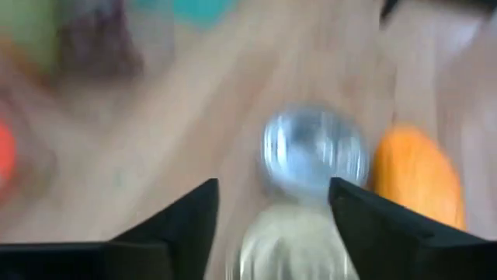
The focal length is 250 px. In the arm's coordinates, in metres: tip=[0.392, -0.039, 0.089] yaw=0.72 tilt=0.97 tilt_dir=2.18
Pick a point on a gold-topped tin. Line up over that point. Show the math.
Gold-topped tin: pixel (287, 243)
Going straight down, the gripper lands at: (245, 243)
Offset right in the image ~ 0.031 m
Offset up in the image ~ 0.001 m
Image right, in the arm's axes = (cos(yaw), sin(yaw)) = (cos(0.72), sin(0.72)) = (0.752, 0.659)
Image up, in the arm's axes = (-sin(yaw), cos(yaw)) = (-0.659, 0.752)
Move = offset right * image right + offset up * image up = 0.031 * (0.752, 0.659) + 0.001 * (-0.659, 0.752) = (0.023, 0.021) m
Target = tip + move = (0.392, -0.039) + (0.023, 0.021) = (0.415, -0.018) m
Length of the move = sqrt(0.023**2 + 0.021**2) = 0.031 m
Lined up before moving (within 0.02 m)? 0.031 >= 0.02, so no
